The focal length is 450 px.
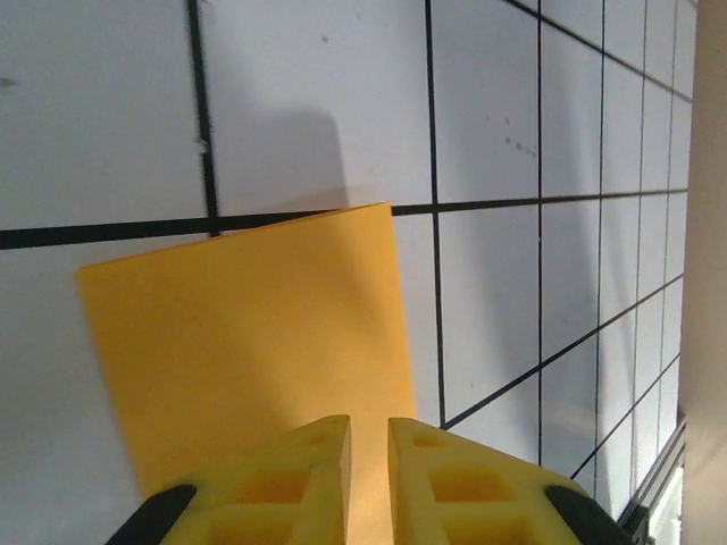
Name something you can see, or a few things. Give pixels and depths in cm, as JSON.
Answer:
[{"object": "flat paper", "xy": [250, 342], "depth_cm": 13.1}]

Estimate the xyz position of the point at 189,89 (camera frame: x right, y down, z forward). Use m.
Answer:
(-0.045, -0.048, 0.116)

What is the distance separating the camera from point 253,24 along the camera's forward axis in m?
0.13

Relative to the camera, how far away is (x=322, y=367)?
5.94 inches

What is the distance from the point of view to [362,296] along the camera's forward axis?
16.2 centimetres

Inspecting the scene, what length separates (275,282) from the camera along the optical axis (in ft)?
0.45

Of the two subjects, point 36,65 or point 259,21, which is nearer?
point 36,65

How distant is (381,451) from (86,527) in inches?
3.94

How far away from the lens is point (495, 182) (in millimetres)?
224

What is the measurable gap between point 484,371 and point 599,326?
16.6 centimetres

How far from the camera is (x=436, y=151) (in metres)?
0.19

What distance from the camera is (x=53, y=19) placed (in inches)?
3.74

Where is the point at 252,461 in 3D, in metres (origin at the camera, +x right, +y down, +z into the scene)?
(-0.017, 0.030, 0.071)

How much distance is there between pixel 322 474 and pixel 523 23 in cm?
24.7

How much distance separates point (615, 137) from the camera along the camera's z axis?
0.34 meters

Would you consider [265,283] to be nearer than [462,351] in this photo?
Yes

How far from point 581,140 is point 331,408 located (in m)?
0.25

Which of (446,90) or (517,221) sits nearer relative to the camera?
(446,90)
